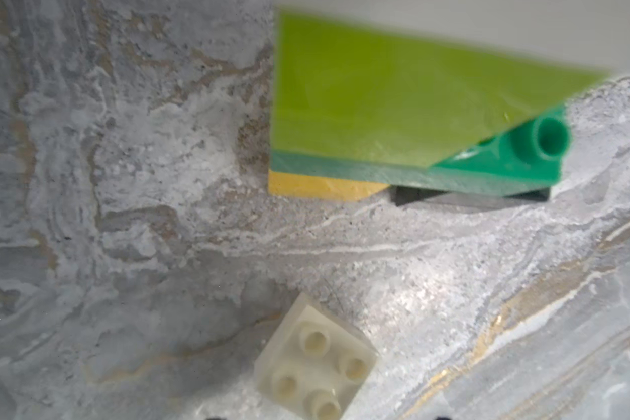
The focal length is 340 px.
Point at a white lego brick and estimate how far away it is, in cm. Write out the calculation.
Location: (315, 361)
Edges: (285, 408), (343, 322)
Size in the image = sqrt((343 - 285)^2 + (408 - 322)^2) = 104 px
True size ≈ 3.3 cm
Distance from the camera = focal length * true size / size in the image = 340 * 3.3 / 104 = 10.8 cm
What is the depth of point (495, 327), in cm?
15.0
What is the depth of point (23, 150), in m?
0.11
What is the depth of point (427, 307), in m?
0.14
